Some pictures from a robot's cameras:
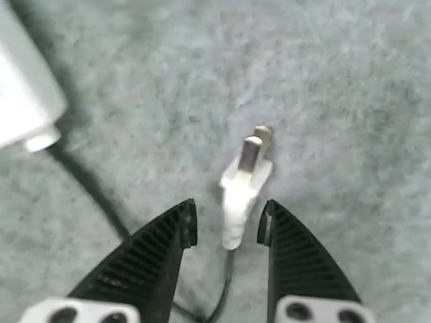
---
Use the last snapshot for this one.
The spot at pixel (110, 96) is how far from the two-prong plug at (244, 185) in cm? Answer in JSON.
{"result_cm": 6.5}
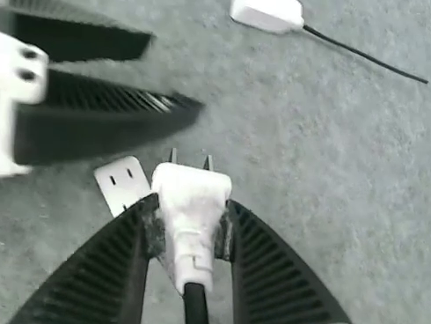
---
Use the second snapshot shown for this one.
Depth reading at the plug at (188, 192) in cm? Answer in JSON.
{"result_cm": 12.7}
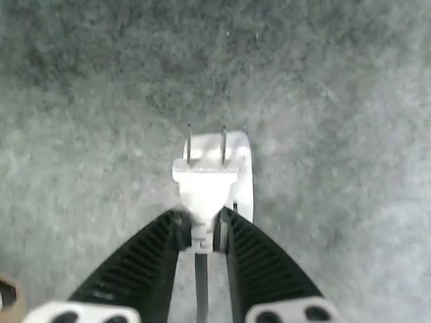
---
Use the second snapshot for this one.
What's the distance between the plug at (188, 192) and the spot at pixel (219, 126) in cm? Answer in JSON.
{"result_cm": 19.7}
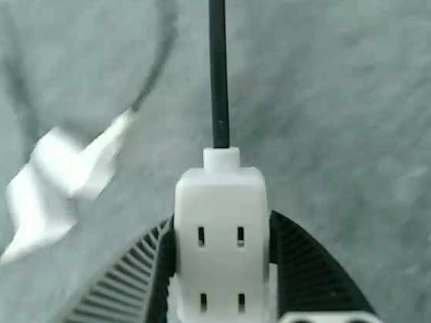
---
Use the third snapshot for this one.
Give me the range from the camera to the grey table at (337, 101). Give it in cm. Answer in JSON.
{"result_cm": 15.1}
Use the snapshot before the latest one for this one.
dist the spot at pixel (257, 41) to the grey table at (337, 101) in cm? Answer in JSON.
{"result_cm": 5.0}
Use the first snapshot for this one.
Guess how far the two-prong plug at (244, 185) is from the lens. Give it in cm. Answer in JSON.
{"result_cm": 12.9}
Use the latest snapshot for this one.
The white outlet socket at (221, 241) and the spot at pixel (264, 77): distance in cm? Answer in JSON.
{"result_cm": 10.2}
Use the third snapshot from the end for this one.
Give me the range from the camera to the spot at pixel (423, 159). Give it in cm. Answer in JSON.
{"result_cm": 40.0}
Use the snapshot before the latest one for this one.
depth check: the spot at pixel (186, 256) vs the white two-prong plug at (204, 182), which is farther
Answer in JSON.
{"result": "spot at pixel (186, 256)"}
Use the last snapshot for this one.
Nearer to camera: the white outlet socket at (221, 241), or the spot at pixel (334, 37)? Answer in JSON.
{"result": "white outlet socket at (221, 241)"}
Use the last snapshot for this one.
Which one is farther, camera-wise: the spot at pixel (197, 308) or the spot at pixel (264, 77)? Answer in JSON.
{"result": "spot at pixel (264, 77)"}
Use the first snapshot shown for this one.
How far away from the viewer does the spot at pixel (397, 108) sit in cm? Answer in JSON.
{"result_cm": 12.7}
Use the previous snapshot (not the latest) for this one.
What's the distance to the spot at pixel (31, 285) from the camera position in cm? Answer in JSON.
{"result_cm": 19.3}
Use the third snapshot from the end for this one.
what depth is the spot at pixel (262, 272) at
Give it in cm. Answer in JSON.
{"result_cm": 9.9}
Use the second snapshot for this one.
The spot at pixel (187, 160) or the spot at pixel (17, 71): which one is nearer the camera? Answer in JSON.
{"result": "spot at pixel (17, 71)"}
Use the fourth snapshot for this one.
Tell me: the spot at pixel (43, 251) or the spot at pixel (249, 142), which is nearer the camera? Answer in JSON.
{"result": "spot at pixel (249, 142)"}
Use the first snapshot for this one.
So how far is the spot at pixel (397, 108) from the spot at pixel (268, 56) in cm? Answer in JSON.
{"result_cm": 5.9}
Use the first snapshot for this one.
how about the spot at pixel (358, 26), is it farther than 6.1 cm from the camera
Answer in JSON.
{"result": true}
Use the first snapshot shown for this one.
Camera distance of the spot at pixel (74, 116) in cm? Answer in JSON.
{"result_cm": 12.4}
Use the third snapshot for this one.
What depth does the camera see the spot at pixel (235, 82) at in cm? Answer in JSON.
{"result_cm": 14.4}
